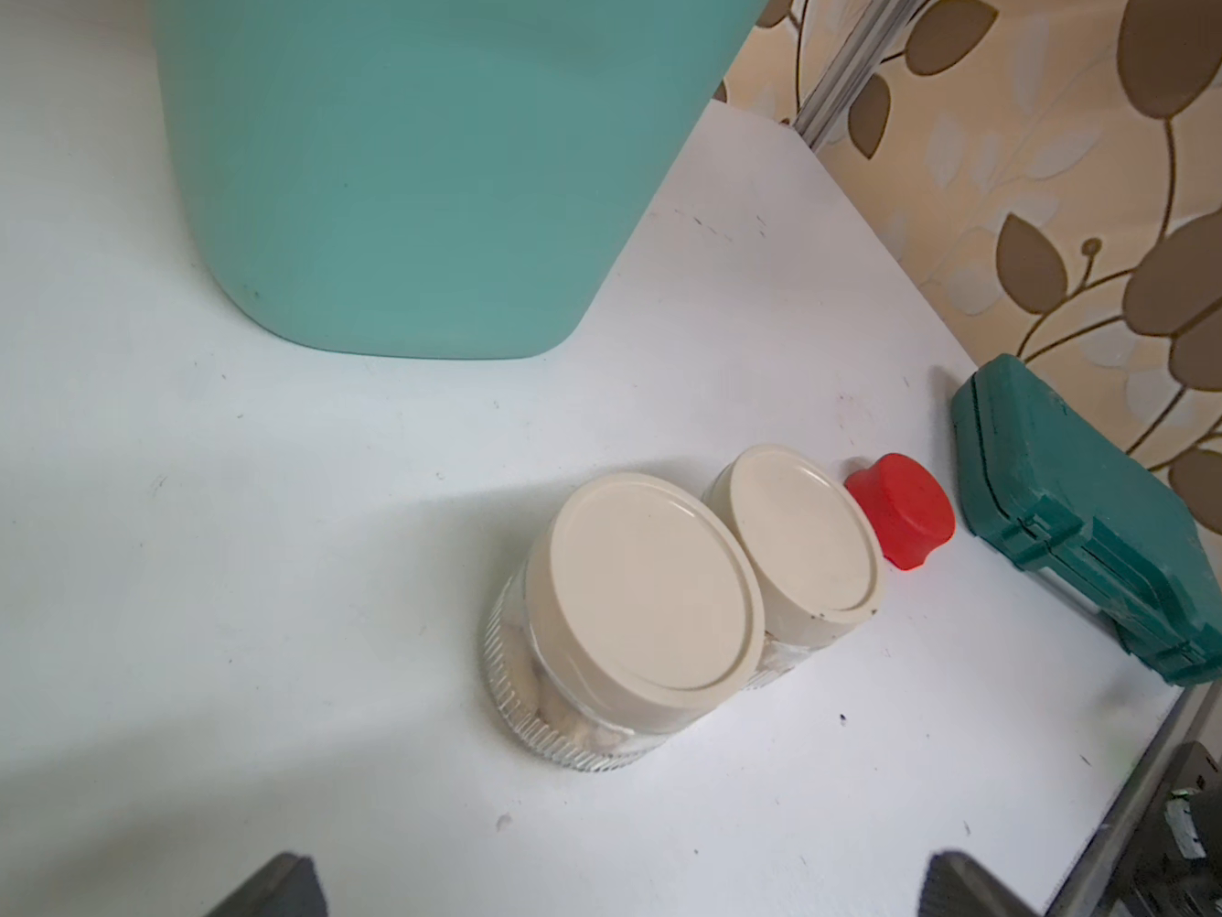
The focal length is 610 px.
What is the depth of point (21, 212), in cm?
23.1
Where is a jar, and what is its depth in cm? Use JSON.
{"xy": [627, 616], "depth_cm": 18.4}
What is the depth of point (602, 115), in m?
0.214
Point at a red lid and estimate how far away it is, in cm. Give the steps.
Location: (902, 498)
Edge pixels: (879, 461), (930, 551)
Size in pixels = sqrt((930 - 879)^2 + (551 - 461)^2) = 103 px
Physical size: about 6.1 cm
Distance = focal length * physical size / size in pixels = 610 * 6.1 / 103 = 36.1 cm
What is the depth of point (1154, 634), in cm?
46.6
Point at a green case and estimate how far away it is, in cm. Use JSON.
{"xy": [1060, 501], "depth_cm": 42.9}
